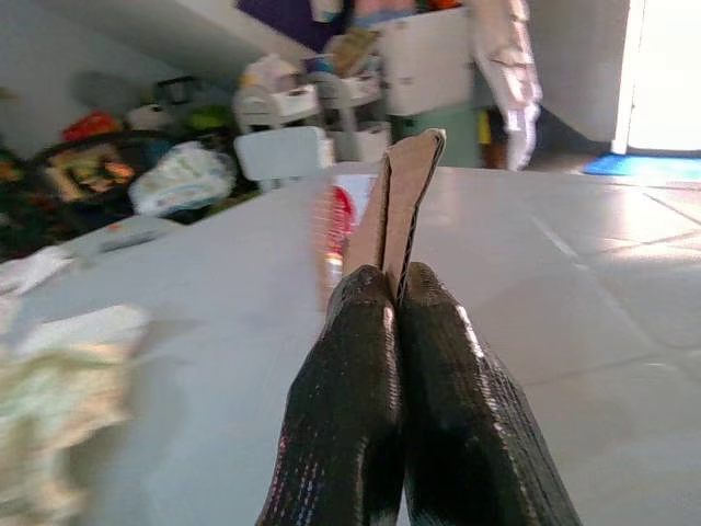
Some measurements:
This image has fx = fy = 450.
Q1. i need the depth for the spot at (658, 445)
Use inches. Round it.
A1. Roughly 8 in

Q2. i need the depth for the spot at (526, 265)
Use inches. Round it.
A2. Roughly 14 in

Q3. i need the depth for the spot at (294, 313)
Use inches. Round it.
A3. Roughly 13 in

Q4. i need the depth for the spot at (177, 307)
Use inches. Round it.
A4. Roughly 15 in

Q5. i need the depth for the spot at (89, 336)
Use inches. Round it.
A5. Roughly 12 in

